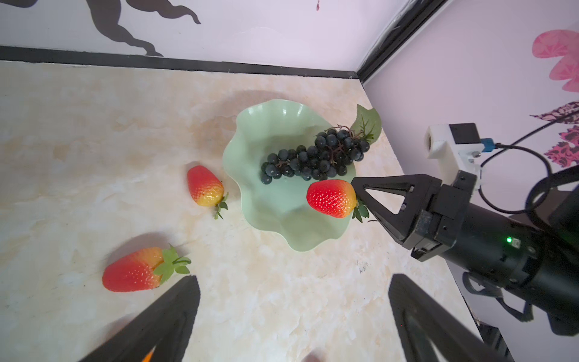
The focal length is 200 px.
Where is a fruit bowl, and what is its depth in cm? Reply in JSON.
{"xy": [276, 125], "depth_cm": 34.8}
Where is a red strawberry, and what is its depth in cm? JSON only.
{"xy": [330, 196], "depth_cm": 22.3}
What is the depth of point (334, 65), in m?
0.577
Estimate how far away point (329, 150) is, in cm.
34.3
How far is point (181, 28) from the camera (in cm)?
33.4
